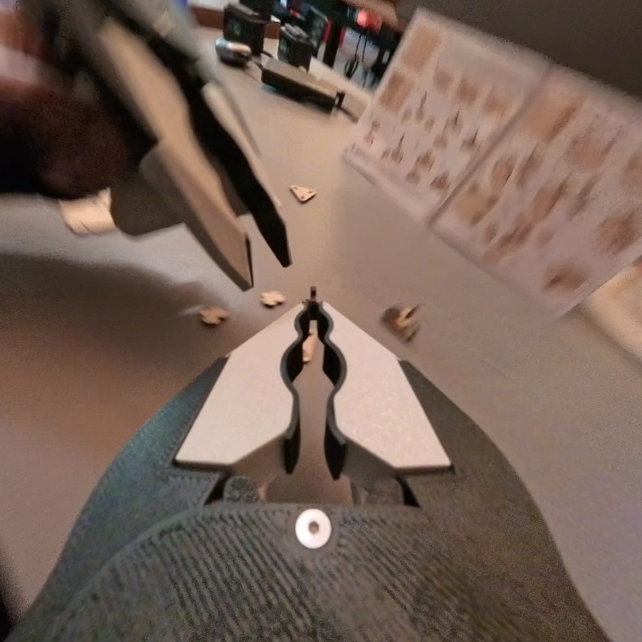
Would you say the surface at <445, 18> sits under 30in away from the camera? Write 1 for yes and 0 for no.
1

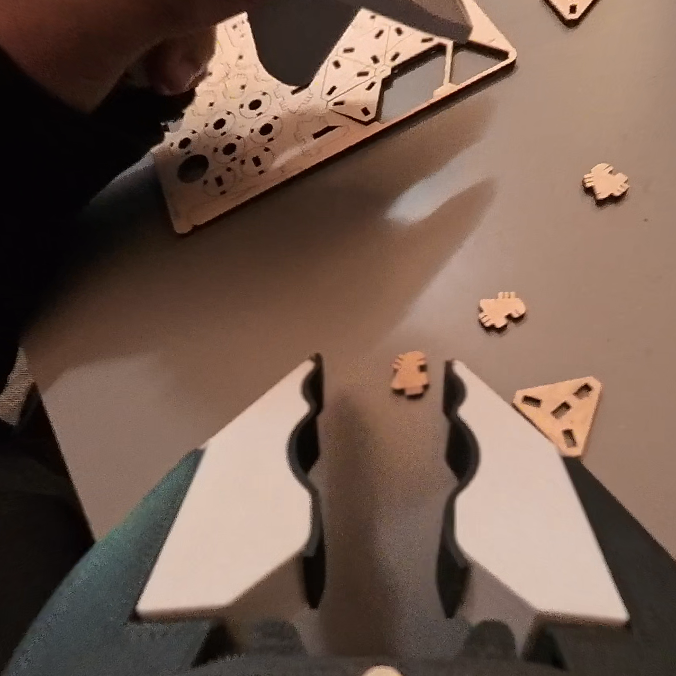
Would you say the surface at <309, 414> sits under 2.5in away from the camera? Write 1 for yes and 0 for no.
0

